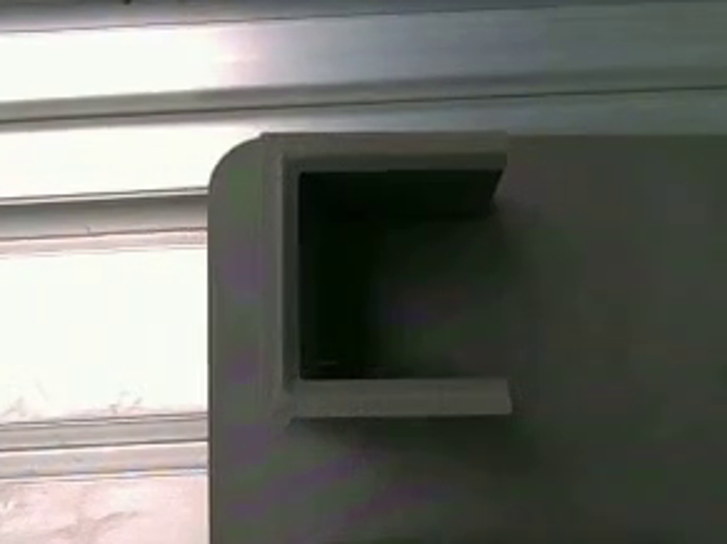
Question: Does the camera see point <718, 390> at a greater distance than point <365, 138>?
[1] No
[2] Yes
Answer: 2

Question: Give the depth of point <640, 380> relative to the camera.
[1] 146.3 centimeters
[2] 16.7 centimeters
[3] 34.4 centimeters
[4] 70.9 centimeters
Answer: 2

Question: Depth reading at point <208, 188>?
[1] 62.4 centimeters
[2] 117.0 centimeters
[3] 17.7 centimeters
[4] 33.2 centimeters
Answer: 3

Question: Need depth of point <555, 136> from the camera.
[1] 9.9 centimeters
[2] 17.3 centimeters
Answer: 2

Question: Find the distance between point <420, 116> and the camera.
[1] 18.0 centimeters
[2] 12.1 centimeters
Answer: 1

